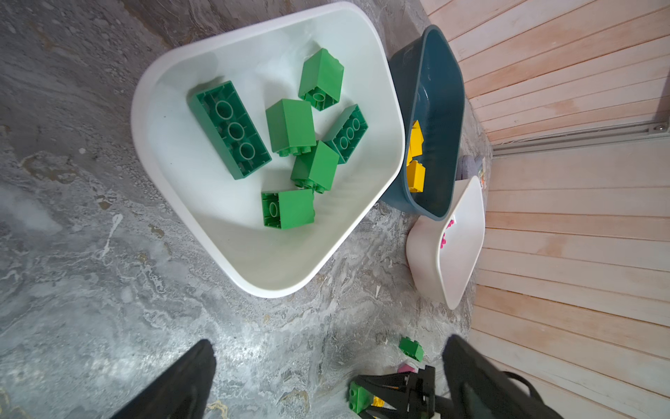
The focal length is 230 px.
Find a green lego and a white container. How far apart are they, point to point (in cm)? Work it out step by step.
Green lego: pixel (217, 108), depth ≈ 17.8 cm
White container: pixel (270, 261), depth ≈ 21.5 cm
Offset across the image ≈ 12.0 cm
Depth offset = 21.5 - 17.8 = 3.7 cm
Straight-line distance = √(offset across the image² + depth offset²) = √(12.0² + 3.7²) = 12.6 cm
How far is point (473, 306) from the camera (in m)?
0.727
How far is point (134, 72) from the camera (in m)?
0.163
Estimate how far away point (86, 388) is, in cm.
15.4
